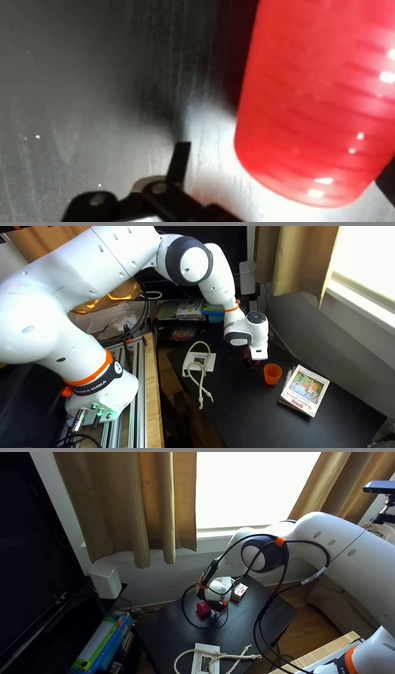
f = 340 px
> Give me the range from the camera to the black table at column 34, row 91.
160 mm.
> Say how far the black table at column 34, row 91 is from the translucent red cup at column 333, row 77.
128 mm.
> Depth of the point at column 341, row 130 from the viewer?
109 mm.
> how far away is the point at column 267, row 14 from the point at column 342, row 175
62 mm.
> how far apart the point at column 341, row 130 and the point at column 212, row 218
51 mm.
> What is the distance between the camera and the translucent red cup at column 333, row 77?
103 mm.
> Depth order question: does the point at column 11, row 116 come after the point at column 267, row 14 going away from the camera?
Yes.
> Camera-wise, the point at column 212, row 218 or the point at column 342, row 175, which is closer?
The point at column 212, row 218.
